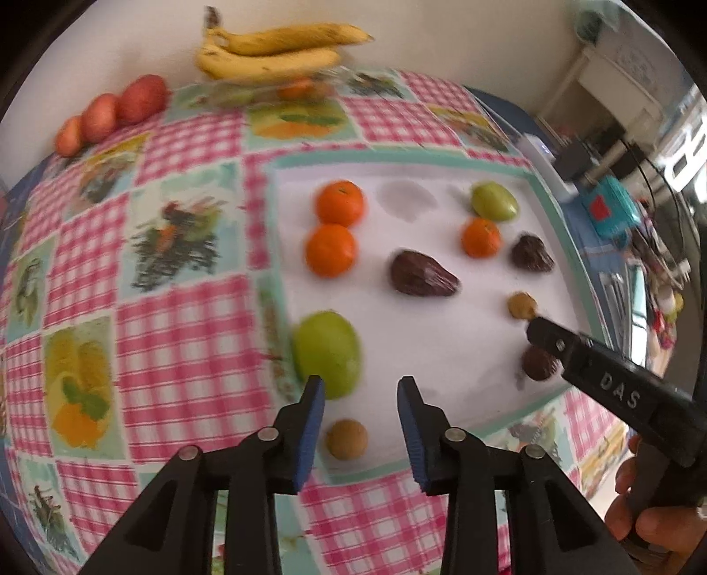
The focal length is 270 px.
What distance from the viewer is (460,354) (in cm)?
17.7

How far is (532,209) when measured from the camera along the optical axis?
0.243 m

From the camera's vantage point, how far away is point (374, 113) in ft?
0.801

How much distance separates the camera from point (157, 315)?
0.491 ft

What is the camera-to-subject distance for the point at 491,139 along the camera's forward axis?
10.73 inches

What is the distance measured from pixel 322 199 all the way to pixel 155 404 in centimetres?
17.5

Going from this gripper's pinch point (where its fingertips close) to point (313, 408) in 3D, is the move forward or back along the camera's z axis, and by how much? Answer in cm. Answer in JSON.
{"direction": "back", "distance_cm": 3.7}

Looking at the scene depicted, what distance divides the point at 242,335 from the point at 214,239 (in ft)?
0.249

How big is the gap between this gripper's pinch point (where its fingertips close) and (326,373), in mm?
16

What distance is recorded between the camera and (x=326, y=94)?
0.767 ft

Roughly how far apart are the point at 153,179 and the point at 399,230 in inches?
9.01

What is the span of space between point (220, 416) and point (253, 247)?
0.115 metres

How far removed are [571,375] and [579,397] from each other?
6.78 inches

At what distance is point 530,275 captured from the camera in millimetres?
212

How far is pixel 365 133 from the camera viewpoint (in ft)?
0.736

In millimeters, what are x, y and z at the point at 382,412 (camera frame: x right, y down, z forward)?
(15, 62, 158)

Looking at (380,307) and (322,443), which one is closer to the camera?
(322,443)

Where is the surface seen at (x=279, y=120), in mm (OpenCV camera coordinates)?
(-80, -193, 217)

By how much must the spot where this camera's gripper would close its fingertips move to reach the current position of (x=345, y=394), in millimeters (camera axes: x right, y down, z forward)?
(-6, 9, 9)

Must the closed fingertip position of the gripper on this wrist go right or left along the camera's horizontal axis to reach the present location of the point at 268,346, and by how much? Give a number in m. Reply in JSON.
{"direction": "left", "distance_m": 0.055}

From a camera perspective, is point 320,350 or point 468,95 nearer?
point 320,350

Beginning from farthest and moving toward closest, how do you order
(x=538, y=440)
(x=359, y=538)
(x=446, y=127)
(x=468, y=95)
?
(x=468, y=95) → (x=446, y=127) → (x=538, y=440) → (x=359, y=538)

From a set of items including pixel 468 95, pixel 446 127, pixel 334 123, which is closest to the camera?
pixel 334 123

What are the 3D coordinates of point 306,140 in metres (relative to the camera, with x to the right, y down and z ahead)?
(-0.047, -0.156, 0.209)

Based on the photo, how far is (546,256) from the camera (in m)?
0.190

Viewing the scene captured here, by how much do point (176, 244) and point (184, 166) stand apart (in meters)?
0.085

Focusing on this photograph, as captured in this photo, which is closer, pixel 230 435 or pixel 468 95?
pixel 230 435
